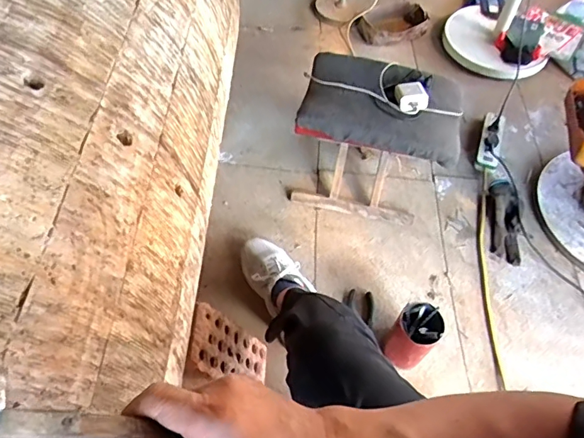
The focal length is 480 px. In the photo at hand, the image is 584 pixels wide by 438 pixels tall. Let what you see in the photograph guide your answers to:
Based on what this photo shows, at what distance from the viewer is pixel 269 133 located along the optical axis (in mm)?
1298

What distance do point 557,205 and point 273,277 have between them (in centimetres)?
71.3

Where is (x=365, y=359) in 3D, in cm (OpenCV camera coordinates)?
(8.3, 15.8, 54.2)

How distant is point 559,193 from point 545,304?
29.2cm

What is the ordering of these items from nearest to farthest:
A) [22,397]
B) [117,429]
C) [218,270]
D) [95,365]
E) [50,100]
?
[117,429] → [22,397] → [95,365] → [50,100] → [218,270]

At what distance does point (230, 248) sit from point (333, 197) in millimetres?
267

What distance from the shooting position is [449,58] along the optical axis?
4.752 feet

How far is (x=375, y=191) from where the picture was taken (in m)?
1.122

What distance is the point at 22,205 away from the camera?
1.217 feet

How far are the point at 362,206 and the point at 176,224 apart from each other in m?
0.676

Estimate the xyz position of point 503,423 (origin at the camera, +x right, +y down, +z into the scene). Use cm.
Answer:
(15.1, 14.6, 34.3)

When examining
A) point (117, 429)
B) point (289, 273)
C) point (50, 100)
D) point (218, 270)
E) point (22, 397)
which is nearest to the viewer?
point (117, 429)

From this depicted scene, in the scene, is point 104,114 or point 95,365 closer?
point 95,365

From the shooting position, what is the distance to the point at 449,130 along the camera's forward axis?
0.955m

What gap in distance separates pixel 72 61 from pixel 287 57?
3.566 ft

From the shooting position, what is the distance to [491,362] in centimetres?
95.5

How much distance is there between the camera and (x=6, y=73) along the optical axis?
0.405 meters

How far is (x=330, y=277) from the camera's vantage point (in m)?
1.054

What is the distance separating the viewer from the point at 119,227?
0.439m

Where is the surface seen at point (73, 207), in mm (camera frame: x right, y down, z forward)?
(-183, -9, 404)

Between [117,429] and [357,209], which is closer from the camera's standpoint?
[117,429]

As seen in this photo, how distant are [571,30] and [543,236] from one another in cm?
69.0
